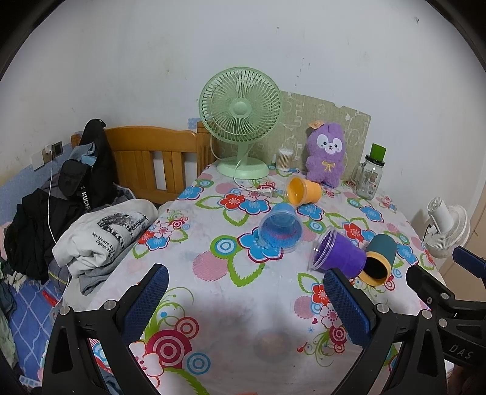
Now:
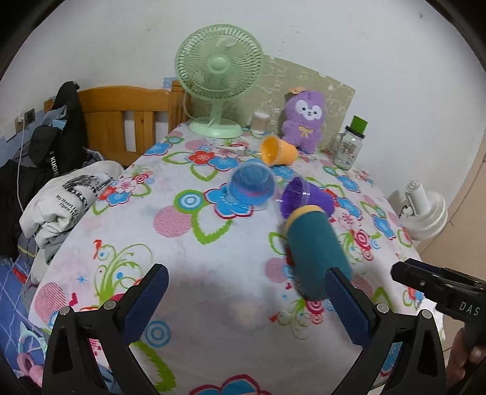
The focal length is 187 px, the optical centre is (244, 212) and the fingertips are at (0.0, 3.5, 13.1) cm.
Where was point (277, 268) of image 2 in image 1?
[305, 305]
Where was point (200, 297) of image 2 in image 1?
[235, 331]
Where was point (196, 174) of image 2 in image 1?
[228, 219]
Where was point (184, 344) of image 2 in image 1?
[221, 371]
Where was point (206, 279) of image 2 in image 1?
[241, 317]
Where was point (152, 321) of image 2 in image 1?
[193, 351]
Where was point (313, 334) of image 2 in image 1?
[335, 362]
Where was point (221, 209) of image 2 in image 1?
[254, 253]
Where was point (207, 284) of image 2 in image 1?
[241, 321]
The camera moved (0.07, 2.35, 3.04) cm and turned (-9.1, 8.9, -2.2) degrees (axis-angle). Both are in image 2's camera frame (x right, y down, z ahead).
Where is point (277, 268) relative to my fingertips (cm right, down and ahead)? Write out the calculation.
Same point in image 1: (305, 305)
Lens distortion: too large to triangulate
Depth by eye ≈ 23.0 cm
Right of the camera ≈ 4.3 cm
Down from the camera ≈ 7.2 cm
From the fingertips = (right, down, depth) - fingertips = (4.3, 7.2, 23.0) - (0.0, 3.5, 13.1) = (4.3, 3.7, 9.9) cm
Between the fingers? no
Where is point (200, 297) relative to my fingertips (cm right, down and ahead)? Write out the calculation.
Same point in image 1: (235, 331)
Lens distortion: too large to triangulate
Depth by eye ≈ 18.1 cm
Right of the camera ≈ -4.7 cm
Down from the camera ≈ 9.0 cm
From the fingertips = (right, down, depth) - fingertips = (-4.7, 9.0, 18.1) - (0.0, 3.5, 13.1) = (-4.7, 5.5, 5.0) cm
Between the fingers? no
